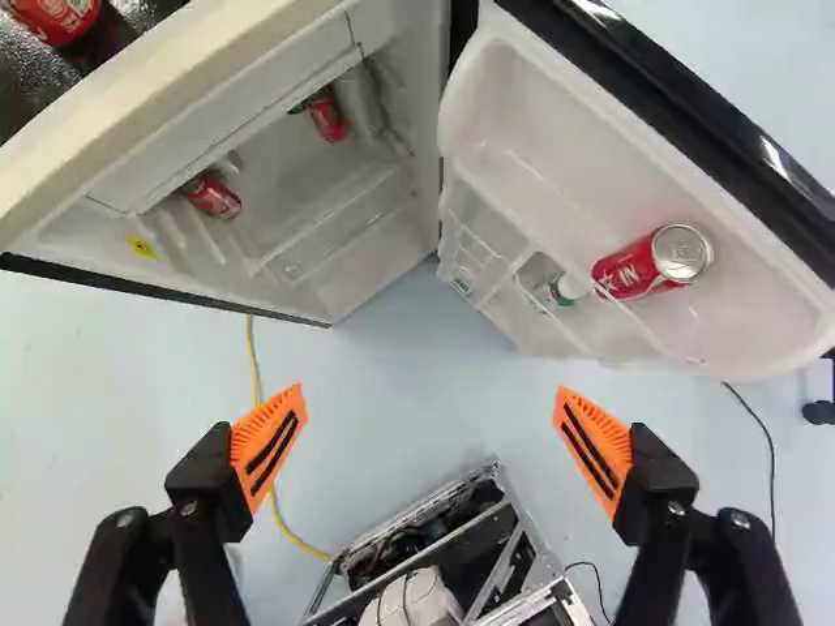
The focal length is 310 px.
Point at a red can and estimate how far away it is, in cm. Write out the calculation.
Location: (626, 269)
Edges: (638, 240), (665, 289)
Size in pixels = √((665 - 638)² + (289 - 240)²) = 56 px
Actual size ≈ 5.0 cm
Depth = focal length · actual size / size in pixels = 310 · 5.0 / 56 = 27.7 cm
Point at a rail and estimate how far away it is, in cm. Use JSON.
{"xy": [626, 307], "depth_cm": 33.5}
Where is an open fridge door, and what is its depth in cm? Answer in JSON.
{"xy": [562, 129], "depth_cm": 28.4}
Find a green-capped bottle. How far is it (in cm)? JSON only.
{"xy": [565, 288], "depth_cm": 42.8}
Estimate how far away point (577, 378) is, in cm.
96.5
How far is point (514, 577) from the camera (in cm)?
47.4
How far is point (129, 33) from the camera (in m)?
0.212
